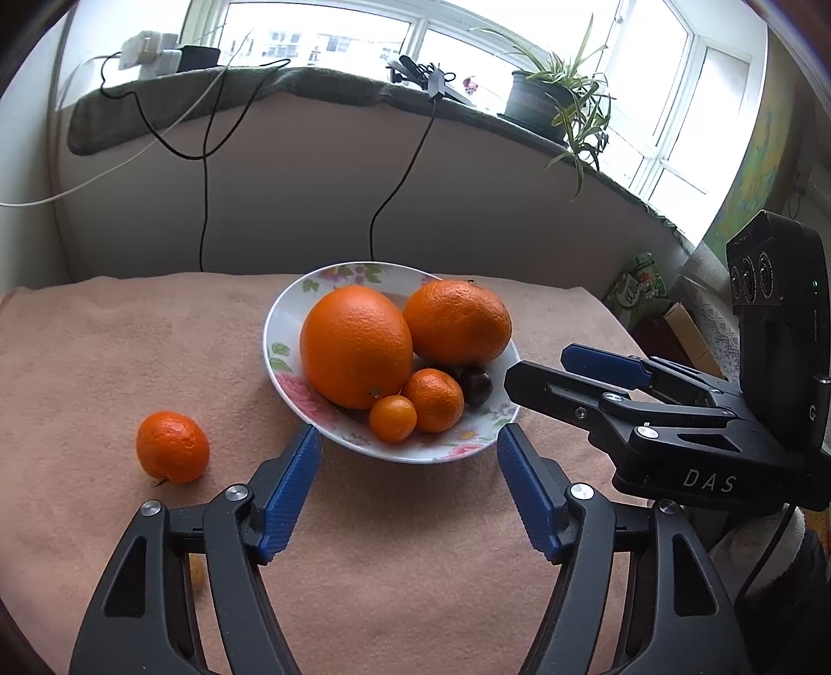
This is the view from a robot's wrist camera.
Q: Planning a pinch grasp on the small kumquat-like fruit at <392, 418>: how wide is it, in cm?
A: Roughly 2.4 centimetres.
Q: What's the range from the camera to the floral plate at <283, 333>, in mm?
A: Roughly 191 millimetres.
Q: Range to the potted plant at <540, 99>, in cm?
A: Roughly 38.1 centimetres.
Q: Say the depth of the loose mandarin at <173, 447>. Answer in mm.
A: Roughly 111 millimetres.
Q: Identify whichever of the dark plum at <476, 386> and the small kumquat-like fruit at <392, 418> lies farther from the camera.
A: The dark plum.
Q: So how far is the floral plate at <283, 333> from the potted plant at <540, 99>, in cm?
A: Roughly 53.7 centimetres.
